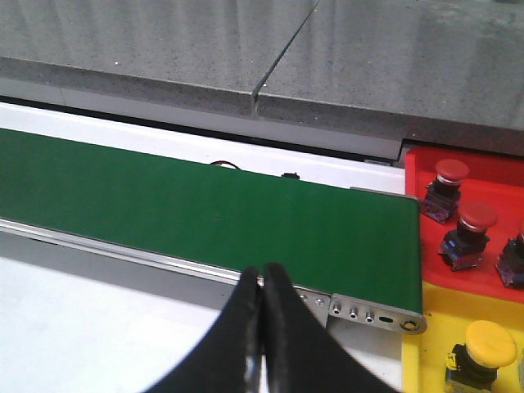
Query: To approach the yellow domed button seen at (490,344) from its side facing toward the gripper, should you come in from the right or left, in the camera's view?
Result: left
Query: Want the yellow domed button seen at (490,344) farther from the image centre? Push it from which side, right or left?
Result: left
